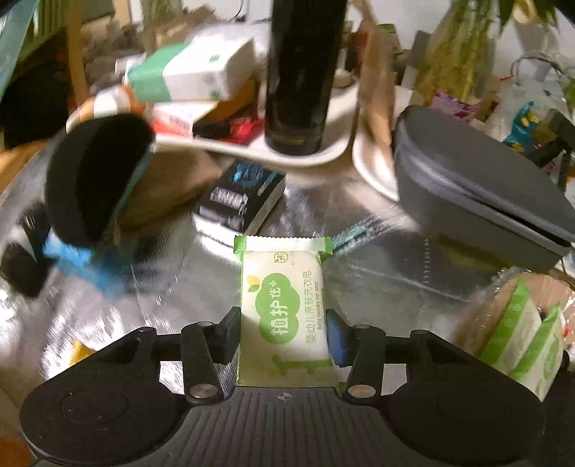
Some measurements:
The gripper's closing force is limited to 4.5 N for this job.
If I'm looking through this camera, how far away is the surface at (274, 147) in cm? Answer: 26.9 cm
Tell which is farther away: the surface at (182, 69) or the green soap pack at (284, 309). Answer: the surface at (182, 69)
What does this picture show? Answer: A black gripper reaches around a green and cream patterned pack on a shiny grey surface, with a cluttered mix of boxes, dark objects and other items behind it.
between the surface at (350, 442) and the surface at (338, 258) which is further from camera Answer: the surface at (338, 258)
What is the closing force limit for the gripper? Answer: The closing force limit is 4.5 N.
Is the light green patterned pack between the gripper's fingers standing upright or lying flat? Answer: It is standing upright.
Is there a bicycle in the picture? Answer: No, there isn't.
